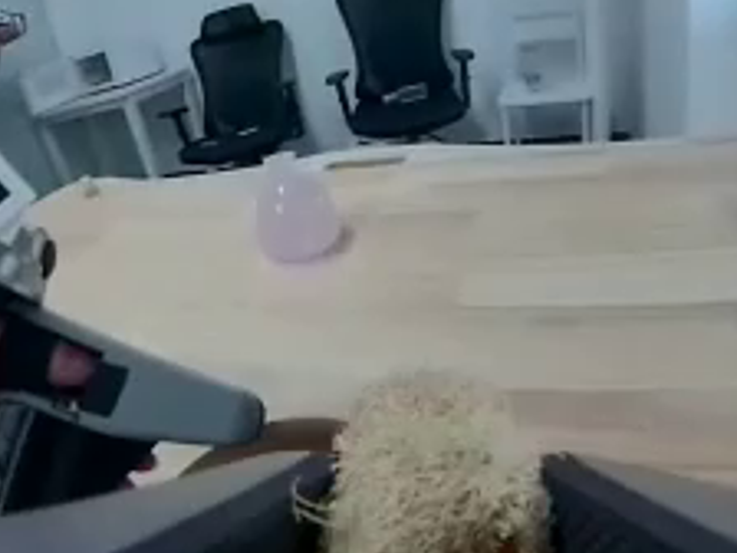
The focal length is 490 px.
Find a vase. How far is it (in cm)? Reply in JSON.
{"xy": [294, 215], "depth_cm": 44.4}
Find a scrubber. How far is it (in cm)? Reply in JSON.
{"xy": [426, 534], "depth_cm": 7.8}
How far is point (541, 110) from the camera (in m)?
2.25
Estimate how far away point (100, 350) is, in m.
0.15
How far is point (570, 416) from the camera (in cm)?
24.6
